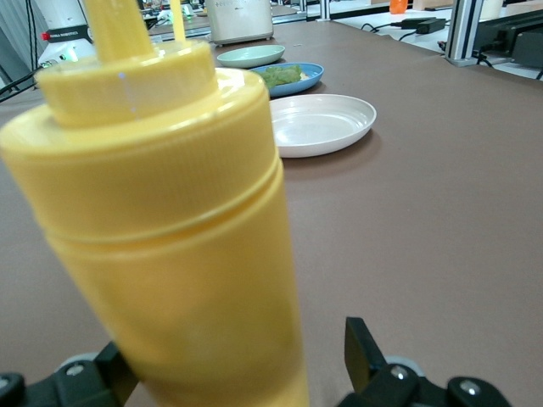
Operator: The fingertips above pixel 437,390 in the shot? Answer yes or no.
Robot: Yes.
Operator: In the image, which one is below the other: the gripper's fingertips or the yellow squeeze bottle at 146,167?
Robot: The gripper's fingertips.
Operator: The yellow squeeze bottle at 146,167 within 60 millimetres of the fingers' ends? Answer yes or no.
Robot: No.
